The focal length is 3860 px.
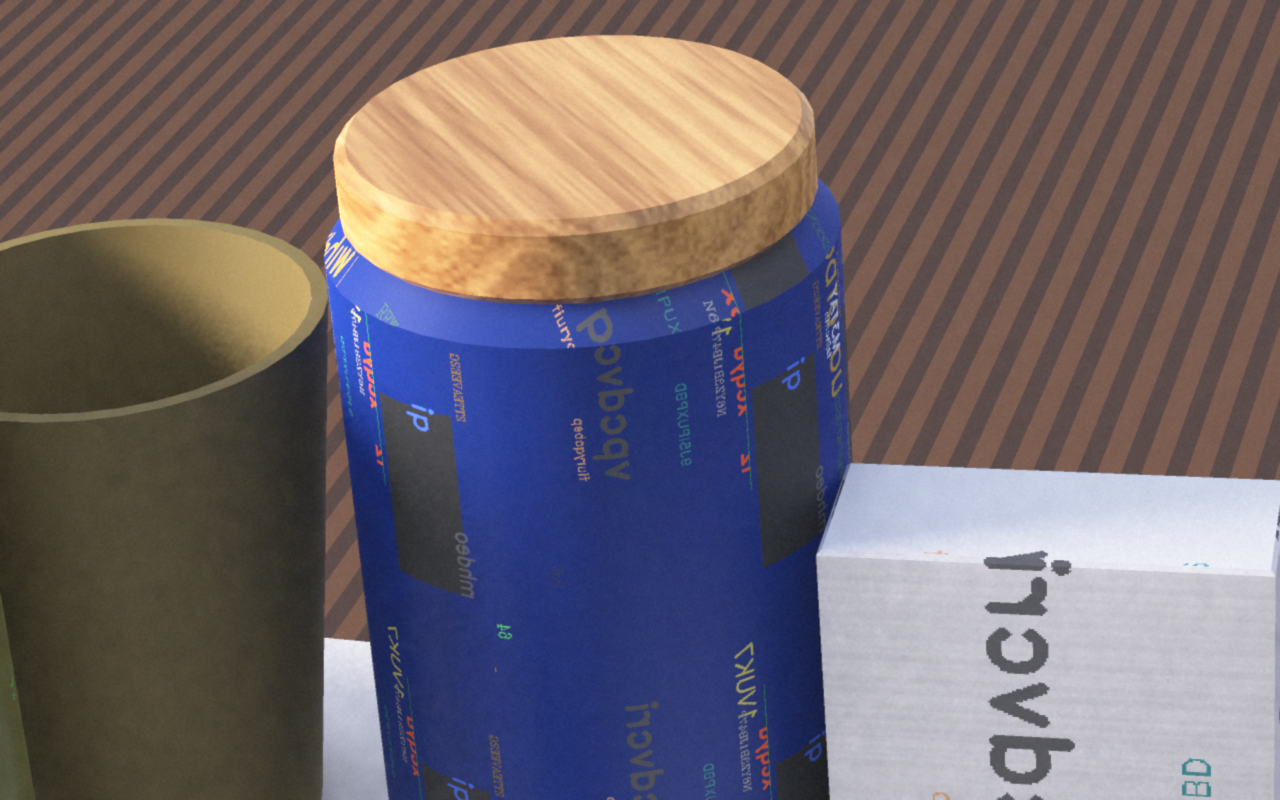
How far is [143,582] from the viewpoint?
675 millimetres

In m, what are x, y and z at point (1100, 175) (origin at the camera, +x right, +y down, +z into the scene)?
(0.298, -0.145, 2.495)

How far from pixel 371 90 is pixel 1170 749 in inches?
83.10

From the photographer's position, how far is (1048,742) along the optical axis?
639 millimetres

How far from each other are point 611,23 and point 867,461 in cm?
70.3

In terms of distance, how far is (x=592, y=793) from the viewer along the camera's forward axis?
0.650m

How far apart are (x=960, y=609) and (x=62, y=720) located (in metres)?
0.170

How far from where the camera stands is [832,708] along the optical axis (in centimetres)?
64.5

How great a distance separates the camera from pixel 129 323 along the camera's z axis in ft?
2.401

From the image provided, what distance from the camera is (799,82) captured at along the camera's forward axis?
266.7 centimetres

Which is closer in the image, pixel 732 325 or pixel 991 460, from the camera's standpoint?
pixel 732 325

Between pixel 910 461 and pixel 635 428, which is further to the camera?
pixel 910 461

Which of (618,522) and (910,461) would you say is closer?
(618,522)

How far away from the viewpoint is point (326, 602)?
2076 mm

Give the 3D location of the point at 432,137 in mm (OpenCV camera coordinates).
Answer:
(-34, -43, 639)

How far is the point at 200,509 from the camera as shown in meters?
0.672

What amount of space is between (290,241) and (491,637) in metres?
1.869
